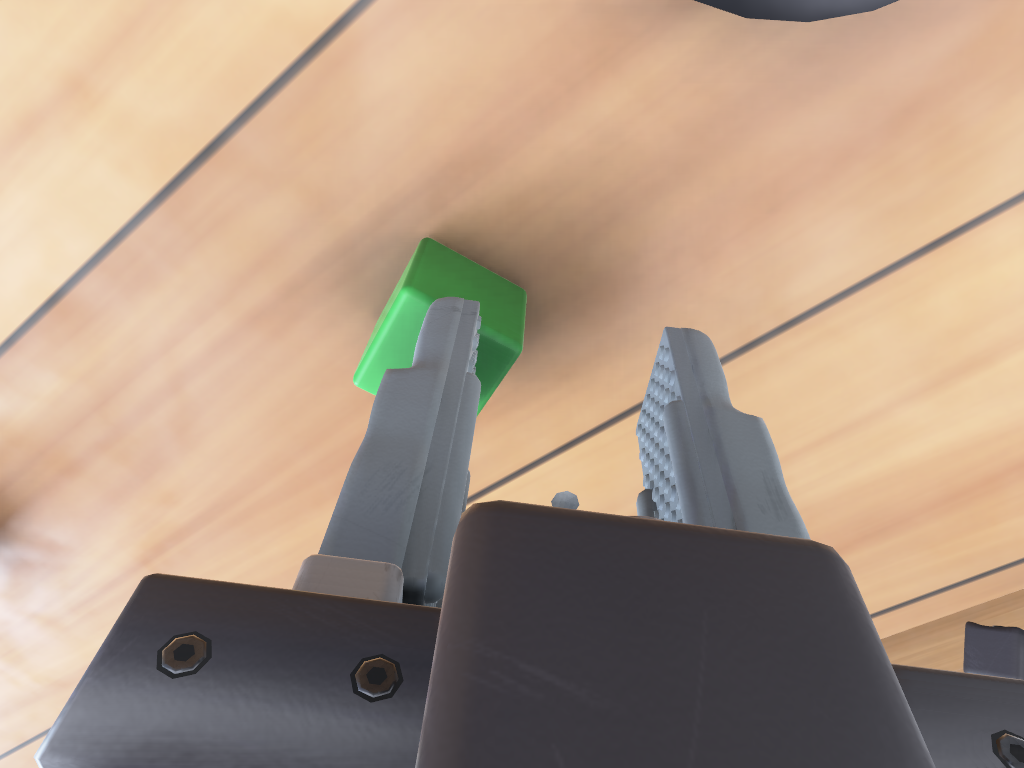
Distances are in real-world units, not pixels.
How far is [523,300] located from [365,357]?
41mm

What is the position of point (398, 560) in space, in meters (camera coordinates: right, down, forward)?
(-0.014, 0.022, 0.089)

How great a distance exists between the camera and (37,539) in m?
0.244

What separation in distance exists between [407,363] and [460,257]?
32mm

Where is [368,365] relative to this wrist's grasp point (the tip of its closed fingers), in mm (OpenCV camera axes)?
(-44, 0, 3)

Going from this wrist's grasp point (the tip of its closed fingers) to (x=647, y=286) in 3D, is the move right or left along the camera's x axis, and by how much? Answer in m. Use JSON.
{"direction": "right", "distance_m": 0.023}

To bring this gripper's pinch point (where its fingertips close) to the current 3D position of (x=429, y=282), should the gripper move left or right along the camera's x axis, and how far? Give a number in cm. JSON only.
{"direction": "left", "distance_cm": 2.9}

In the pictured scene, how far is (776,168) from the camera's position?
0.161 metres

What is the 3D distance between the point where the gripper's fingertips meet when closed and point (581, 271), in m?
0.032

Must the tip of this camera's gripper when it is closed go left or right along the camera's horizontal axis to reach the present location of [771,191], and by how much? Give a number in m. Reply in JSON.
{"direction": "right", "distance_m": 0.049}

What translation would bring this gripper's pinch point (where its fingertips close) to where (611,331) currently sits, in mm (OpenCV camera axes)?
(15, -10, 29)

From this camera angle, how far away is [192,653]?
0.065 meters

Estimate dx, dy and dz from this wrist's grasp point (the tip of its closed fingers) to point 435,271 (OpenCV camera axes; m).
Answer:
(-0.029, -0.022, 0.004)

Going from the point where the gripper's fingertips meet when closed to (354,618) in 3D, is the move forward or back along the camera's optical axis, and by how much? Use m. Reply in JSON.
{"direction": "back", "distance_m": 0.087}

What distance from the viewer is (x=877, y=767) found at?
4.2cm

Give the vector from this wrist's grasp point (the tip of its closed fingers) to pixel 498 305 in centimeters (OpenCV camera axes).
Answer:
(-1.4, -1.4, 0.8)

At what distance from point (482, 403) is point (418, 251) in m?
0.039

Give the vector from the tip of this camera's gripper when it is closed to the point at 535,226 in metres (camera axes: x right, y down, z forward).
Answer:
(-0.005, -0.034, 0.014)

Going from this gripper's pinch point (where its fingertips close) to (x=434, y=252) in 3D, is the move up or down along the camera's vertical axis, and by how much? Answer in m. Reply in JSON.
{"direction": "up", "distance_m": 0.027}

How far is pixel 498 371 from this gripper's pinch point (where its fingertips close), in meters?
0.014
